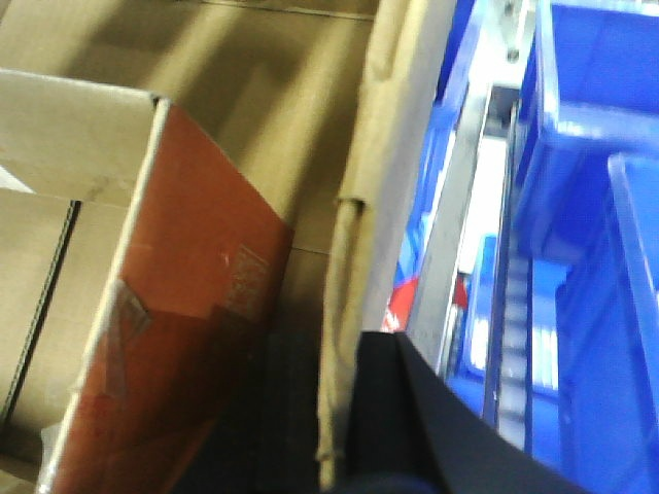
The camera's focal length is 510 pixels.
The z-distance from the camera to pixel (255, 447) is 7.7 cm.
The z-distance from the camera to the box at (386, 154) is 9.0 cm.
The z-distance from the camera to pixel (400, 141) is 10.6 cm.
